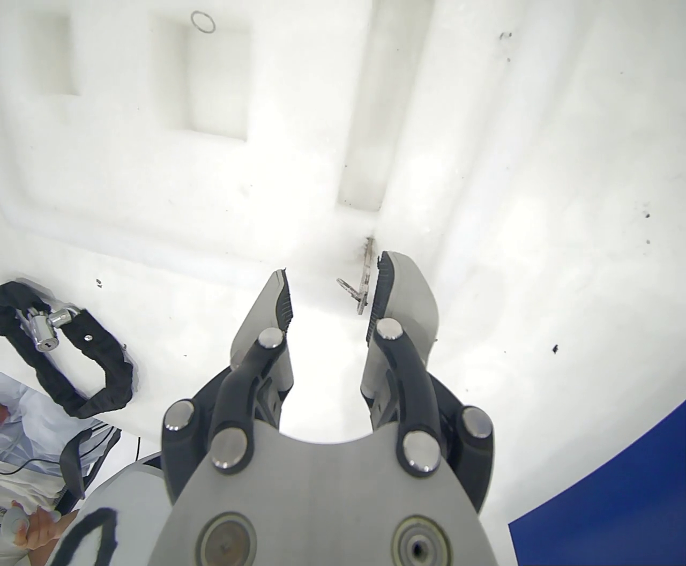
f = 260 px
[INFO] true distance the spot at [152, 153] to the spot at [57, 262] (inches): 8.1
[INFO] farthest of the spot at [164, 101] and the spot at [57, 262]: spot at [57, 262]
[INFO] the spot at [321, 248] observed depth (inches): 5.6
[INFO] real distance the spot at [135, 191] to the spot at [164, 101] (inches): 2.1
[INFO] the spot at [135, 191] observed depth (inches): 5.7
